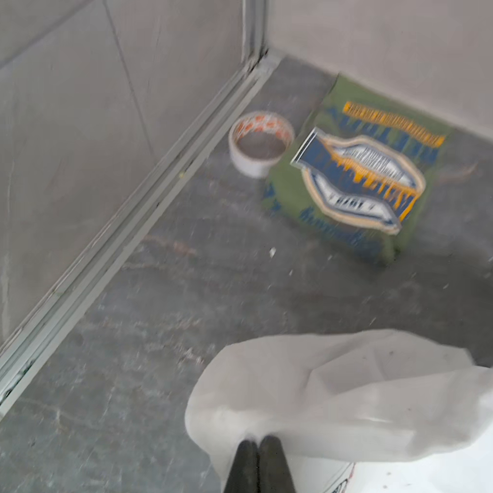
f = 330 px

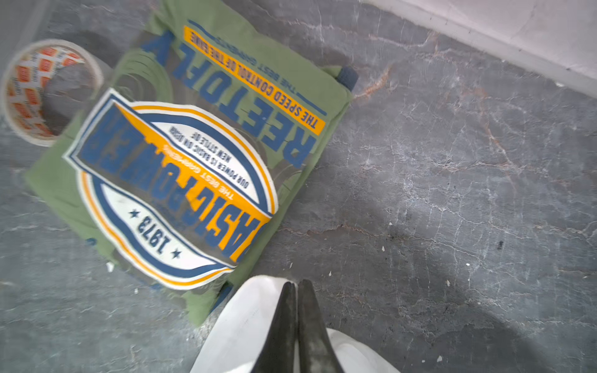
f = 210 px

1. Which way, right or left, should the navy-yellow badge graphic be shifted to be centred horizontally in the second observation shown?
right
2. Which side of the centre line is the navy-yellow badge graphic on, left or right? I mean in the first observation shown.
right
